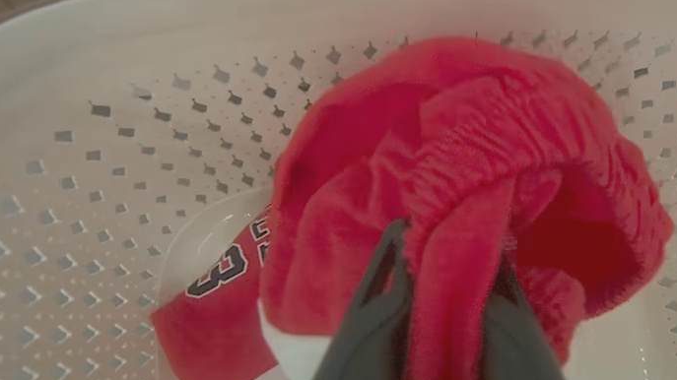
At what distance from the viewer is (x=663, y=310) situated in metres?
0.208

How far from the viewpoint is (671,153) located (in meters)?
0.201

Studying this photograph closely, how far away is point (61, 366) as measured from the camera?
19.4cm

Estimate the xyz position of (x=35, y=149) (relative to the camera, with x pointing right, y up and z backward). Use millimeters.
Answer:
(-101, 14, -184)

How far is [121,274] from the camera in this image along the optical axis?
23.4 centimetres

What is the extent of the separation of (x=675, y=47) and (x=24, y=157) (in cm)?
25.1

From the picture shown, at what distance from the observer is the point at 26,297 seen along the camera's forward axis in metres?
0.183

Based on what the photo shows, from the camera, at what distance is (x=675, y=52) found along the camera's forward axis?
0.182m

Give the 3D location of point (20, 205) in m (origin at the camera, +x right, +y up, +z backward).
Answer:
(-0.104, -0.005, -0.181)

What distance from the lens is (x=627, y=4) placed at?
0.586ft

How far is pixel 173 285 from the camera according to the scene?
25.6cm

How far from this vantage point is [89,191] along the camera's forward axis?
8.36 inches

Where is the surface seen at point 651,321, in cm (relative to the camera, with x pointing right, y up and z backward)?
(15.6, -6.7, -21.4)
